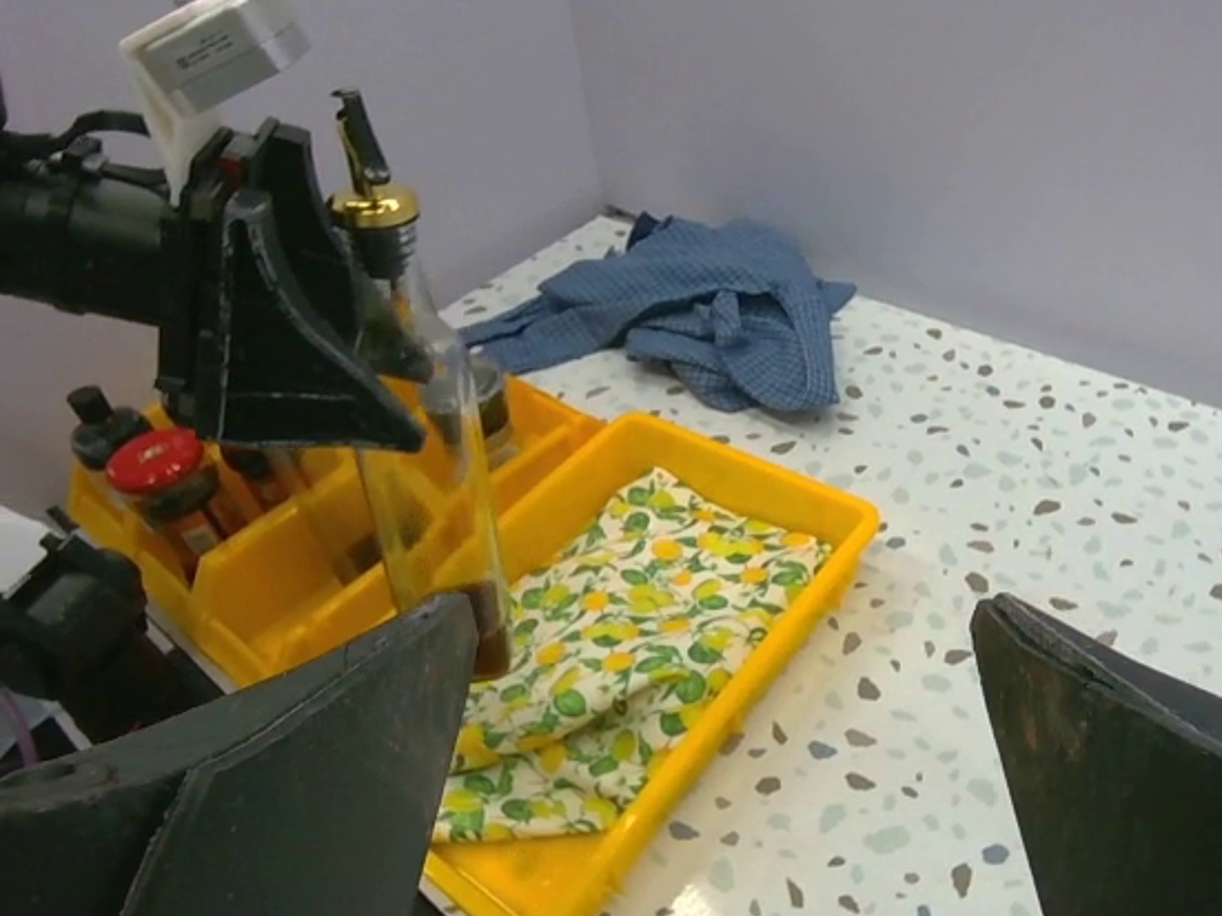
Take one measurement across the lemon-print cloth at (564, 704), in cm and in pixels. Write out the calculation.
Physical size ≈ 31.5 cm
Endpoints: (456, 838), (722, 509)
Size in the image = sqrt((722 - 456)^2 + (838 - 509)^2) = 423 px
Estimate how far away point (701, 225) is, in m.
1.009
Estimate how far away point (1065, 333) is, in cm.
86.3
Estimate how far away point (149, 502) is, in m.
0.632
